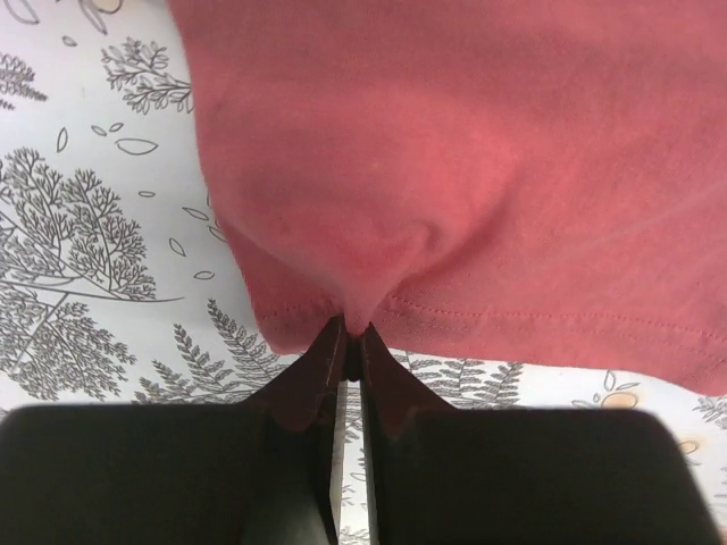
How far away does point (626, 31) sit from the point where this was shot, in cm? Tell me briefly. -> The z-distance from the camera to point (626, 31) is 10.3cm.
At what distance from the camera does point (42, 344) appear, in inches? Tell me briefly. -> The distance between the lens and point (42, 344) is 6.4in.
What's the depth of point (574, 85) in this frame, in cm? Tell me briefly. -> From the viewpoint of this photo, point (574, 85) is 11.0cm away.
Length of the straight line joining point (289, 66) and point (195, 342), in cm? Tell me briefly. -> From point (289, 66) to point (195, 342) it is 9.9cm.
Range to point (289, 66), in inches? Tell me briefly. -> The z-distance from the camera to point (289, 66) is 4.3in.
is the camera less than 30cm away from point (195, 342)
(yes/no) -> Yes
